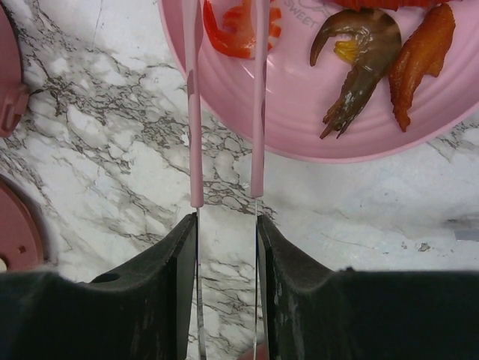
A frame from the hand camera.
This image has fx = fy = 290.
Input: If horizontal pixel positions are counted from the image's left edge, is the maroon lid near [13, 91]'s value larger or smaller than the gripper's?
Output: smaller
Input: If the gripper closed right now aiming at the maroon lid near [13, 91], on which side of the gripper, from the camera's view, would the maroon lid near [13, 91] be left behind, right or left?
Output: left
